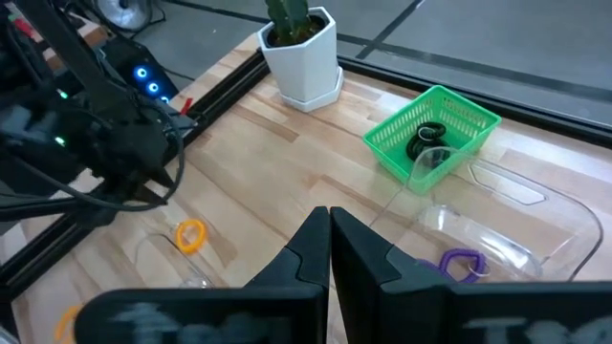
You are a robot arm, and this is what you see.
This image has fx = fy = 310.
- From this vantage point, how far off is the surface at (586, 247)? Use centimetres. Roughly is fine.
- about 35 centimetres
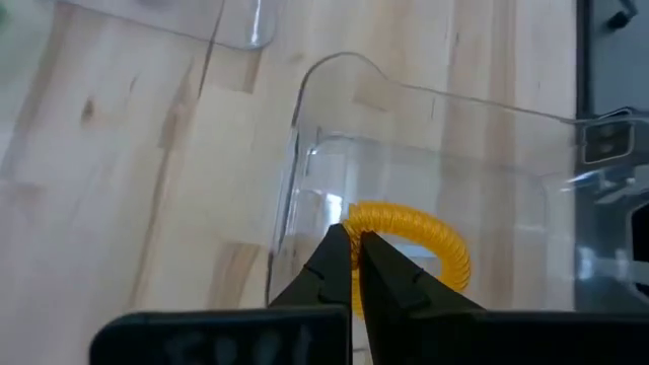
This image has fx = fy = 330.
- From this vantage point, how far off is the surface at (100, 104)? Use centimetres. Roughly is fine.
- about 27 centimetres
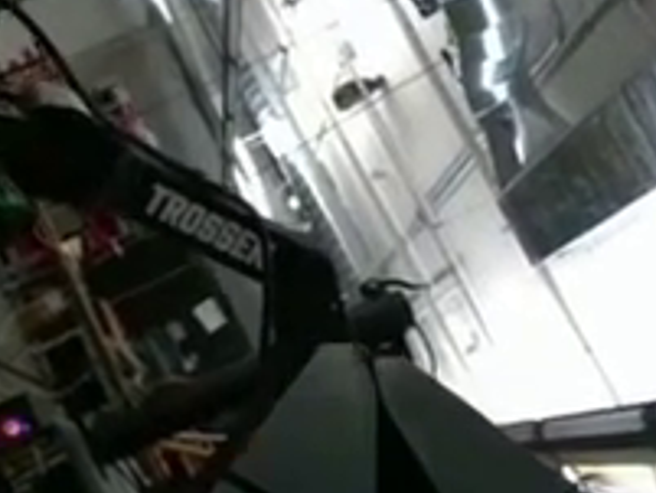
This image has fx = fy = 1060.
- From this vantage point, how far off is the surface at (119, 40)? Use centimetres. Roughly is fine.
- about 454 centimetres
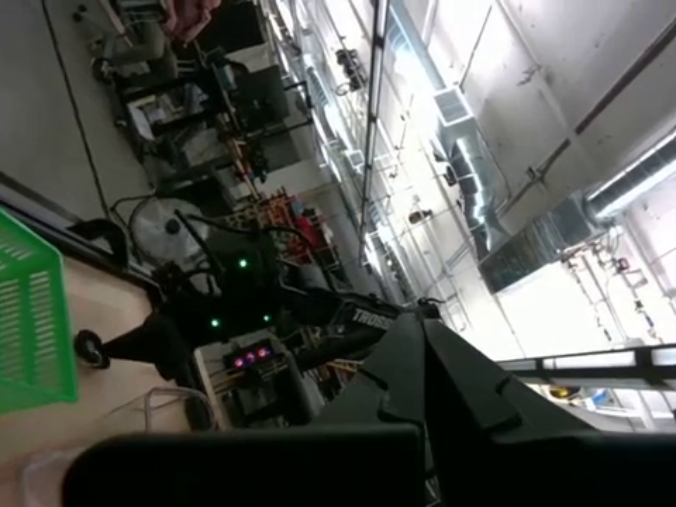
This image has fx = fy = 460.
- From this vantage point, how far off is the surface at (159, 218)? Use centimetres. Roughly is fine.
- about 297 centimetres
